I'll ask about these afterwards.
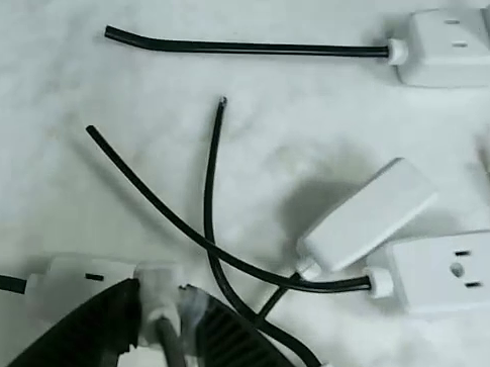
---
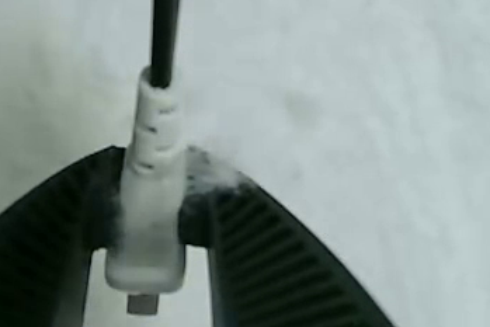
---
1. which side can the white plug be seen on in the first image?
Right.
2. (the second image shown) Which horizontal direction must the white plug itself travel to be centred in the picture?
Right.
